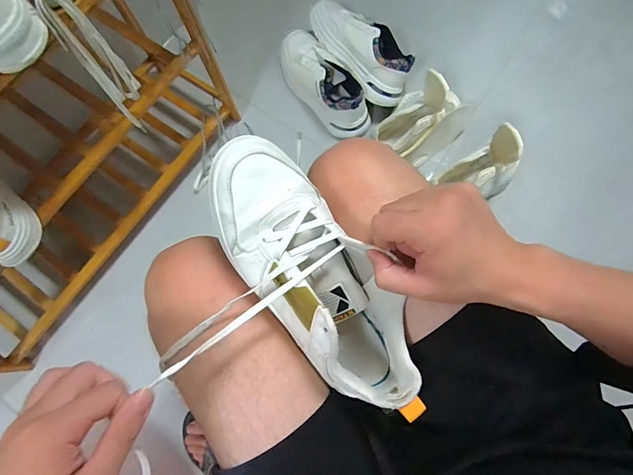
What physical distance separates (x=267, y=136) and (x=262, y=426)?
2.283 ft

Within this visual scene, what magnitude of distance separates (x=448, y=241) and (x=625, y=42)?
1605 mm

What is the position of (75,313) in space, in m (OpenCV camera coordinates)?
(-0.485, 0.154, 0.796)

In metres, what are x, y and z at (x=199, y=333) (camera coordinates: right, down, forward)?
(-0.110, 0.091, 0.371)

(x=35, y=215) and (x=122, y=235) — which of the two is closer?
(x=35, y=215)

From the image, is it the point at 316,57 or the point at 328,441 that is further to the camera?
the point at 316,57

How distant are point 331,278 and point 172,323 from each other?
6.39 inches

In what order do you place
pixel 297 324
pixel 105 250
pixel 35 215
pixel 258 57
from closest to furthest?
pixel 297 324
pixel 35 215
pixel 105 250
pixel 258 57

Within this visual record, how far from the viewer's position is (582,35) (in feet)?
4.604

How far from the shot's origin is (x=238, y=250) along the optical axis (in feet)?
1.178

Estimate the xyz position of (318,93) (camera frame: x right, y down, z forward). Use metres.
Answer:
(0.005, -0.312, 0.849)

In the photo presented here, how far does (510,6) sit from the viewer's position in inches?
58.07

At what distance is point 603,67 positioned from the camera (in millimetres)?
1438

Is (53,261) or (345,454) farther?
(53,261)

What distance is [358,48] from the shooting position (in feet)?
2.763

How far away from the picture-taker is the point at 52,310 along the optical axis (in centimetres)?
77.6

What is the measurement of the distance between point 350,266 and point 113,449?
0.797 feet

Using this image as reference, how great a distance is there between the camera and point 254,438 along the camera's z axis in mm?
352

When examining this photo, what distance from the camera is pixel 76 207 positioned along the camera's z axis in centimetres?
81.5

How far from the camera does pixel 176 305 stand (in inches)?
15.01

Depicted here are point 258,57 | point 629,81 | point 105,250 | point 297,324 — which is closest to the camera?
point 297,324

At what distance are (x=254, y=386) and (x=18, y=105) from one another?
2.181 feet

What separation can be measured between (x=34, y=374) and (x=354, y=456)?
2.381 ft
